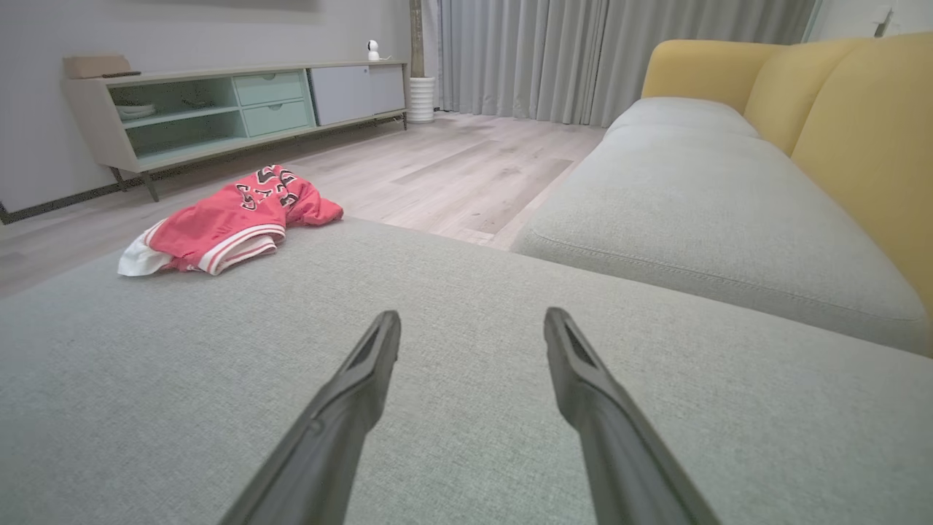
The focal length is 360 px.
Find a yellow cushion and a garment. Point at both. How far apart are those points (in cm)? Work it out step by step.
Yellow cushion: at (798, 66), depth: about 130.7 cm
Garment: at (224, 230), depth: about 38.5 cm
Gap in the image plane: about 173.9 cm
Depth gap = 130.7 - 38.5 = 92.2 cm
Distance = sqrt(gap in the image plane^2 + depth gap^2) = sqrt(173.9^2 + 92.2^2) = 196.8 cm
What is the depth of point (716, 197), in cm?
60.3
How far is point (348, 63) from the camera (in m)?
2.298
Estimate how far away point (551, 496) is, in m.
0.182
